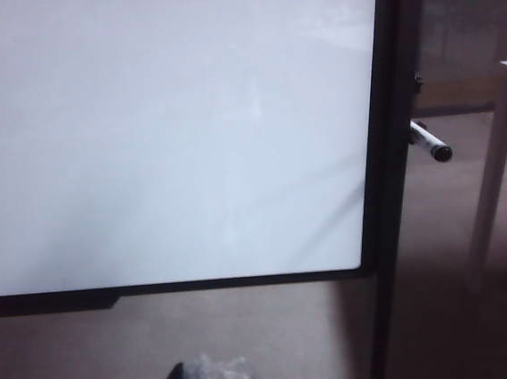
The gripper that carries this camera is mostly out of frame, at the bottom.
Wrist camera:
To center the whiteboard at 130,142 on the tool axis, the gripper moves 10.2 centimetres to the left and 8.1 centimetres down.
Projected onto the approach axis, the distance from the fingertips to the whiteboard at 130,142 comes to 34.4 centimetres.
